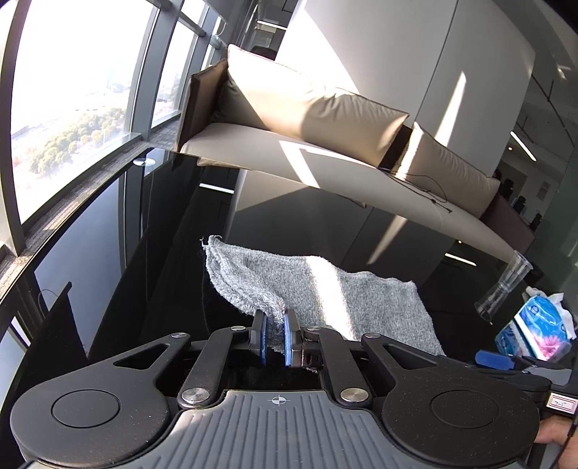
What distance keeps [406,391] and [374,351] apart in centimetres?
2.5

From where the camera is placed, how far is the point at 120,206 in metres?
0.29

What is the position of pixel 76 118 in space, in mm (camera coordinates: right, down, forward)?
(-1120, -747, 1058)

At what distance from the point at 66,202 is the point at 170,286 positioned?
1.22 meters

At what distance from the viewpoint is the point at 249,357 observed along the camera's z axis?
0.10 m

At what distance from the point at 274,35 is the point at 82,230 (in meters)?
6.54

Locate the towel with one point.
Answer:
(325, 292)

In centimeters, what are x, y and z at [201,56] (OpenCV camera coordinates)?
(-99.9, -259.9, 280.6)

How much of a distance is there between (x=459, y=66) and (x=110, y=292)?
221.7 centimetres

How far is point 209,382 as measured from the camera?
6.7 centimetres

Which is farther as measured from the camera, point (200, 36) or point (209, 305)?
point (200, 36)

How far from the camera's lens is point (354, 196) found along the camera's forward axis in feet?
2.74

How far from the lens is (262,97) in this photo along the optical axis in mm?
1107

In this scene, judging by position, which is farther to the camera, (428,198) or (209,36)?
(209,36)

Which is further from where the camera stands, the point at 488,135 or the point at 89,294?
the point at 488,135

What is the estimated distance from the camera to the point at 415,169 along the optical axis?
144.3 centimetres

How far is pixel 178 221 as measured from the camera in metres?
0.30

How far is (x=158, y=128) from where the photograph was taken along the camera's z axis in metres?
2.27
